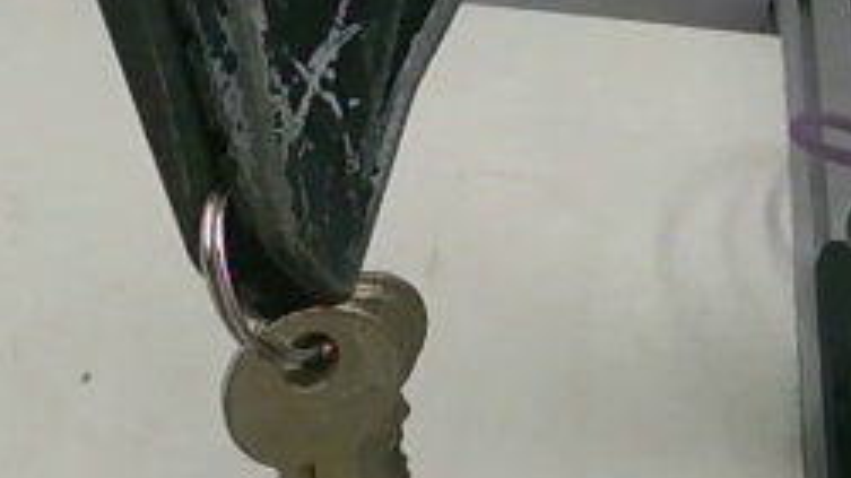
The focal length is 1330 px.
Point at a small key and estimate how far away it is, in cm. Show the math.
Location: (303, 422)
Edges: (265, 462), (398, 387)
Size in pixels = sqrt((398 - 265)^2 + (462 - 387)^2) = 153 px
Actual size ≈ 1.6 cm
Depth = focal length * actual size / size in pixels = 1330 * 1.6 / 153 = 13.9 cm
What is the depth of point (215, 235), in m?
0.131
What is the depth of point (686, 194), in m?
0.653
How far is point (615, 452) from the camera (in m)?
0.562
